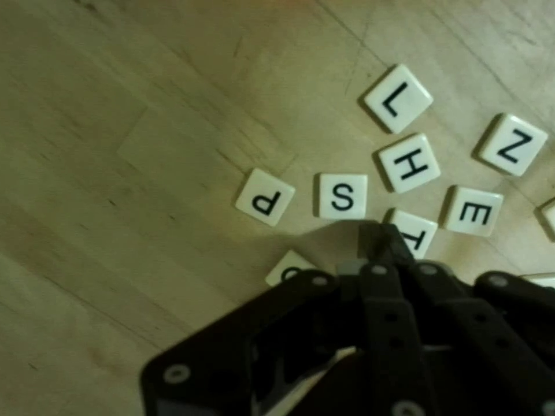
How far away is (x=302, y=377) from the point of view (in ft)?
0.38

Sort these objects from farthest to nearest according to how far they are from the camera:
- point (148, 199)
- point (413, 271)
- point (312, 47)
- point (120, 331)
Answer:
point (120, 331) > point (148, 199) > point (312, 47) > point (413, 271)

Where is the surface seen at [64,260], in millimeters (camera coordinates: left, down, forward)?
(93, 23, 191)

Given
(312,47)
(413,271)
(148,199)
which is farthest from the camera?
(148,199)

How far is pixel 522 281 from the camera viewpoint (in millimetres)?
117

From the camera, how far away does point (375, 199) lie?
0.17 meters

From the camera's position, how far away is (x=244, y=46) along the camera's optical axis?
0.513 feet

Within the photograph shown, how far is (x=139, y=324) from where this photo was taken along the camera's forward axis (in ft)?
0.65

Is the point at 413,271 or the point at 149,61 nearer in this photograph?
the point at 413,271

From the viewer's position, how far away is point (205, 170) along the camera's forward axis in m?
0.17

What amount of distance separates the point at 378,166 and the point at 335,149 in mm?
19

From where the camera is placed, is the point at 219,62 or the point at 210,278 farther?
the point at 210,278

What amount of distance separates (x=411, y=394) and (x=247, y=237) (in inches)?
4.61

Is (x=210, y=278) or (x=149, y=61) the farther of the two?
(x=210, y=278)

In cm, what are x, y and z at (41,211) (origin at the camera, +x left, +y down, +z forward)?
(9.9, 0.1, 18.4)

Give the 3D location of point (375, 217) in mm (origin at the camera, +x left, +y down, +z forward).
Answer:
(-41, 4, 173)

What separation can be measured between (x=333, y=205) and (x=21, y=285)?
144 mm

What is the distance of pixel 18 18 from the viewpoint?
160 millimetres

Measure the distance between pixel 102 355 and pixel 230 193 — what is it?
0.10 metres

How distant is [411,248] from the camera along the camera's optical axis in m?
0.17

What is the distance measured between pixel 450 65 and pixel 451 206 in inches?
2.12

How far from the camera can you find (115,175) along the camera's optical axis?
176mm

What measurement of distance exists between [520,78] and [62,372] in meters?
0.24
